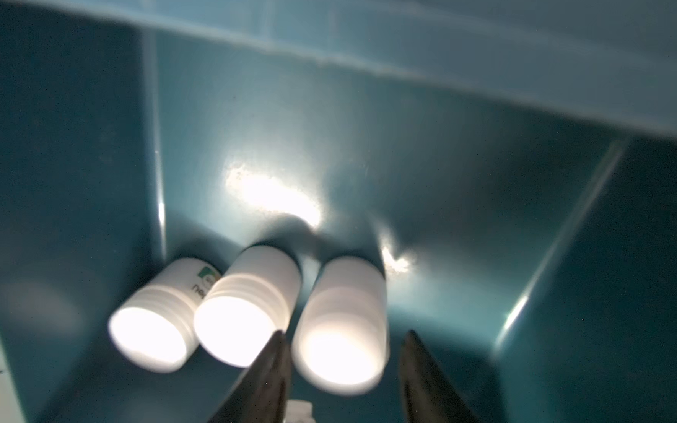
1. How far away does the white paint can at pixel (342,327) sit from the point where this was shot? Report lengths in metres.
0.094
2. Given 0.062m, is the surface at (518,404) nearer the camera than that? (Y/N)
N
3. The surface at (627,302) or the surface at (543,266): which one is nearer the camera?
surface at (627,302)
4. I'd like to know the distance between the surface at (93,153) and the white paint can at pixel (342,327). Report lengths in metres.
0.100
